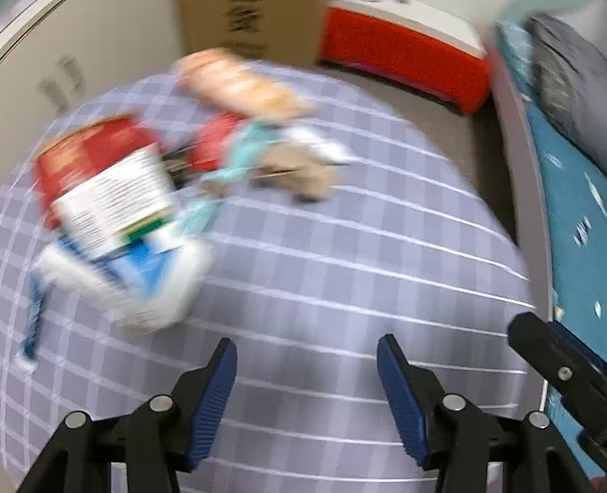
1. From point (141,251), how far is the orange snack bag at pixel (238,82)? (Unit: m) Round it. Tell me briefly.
Close to 0.16 m.
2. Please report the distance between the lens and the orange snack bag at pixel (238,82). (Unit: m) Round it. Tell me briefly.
Close to 0.24 m.
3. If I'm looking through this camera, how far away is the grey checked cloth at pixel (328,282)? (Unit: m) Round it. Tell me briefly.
0.23 m, roughly.
